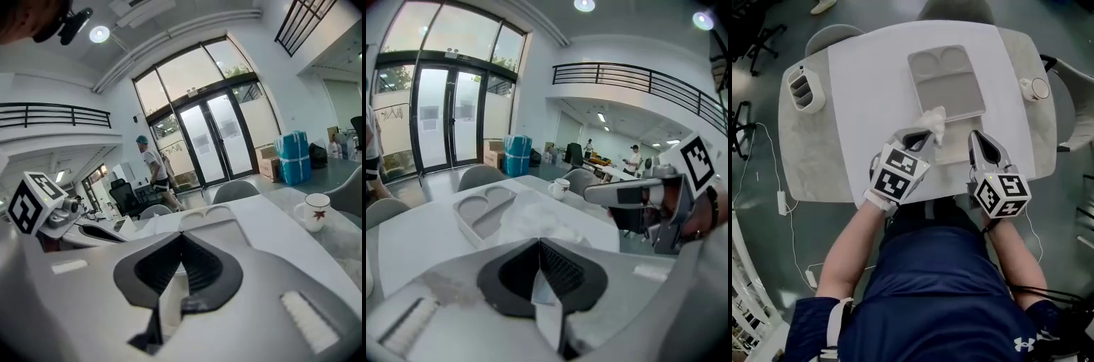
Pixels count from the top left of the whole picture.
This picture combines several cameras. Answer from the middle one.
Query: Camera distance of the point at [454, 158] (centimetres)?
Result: Roughly 198.0 centimetres.
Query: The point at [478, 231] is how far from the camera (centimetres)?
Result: Its depth is about 19.6 centimetres.
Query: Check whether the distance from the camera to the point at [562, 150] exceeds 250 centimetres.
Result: Yep.
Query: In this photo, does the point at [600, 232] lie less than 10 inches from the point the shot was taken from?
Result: Nope.
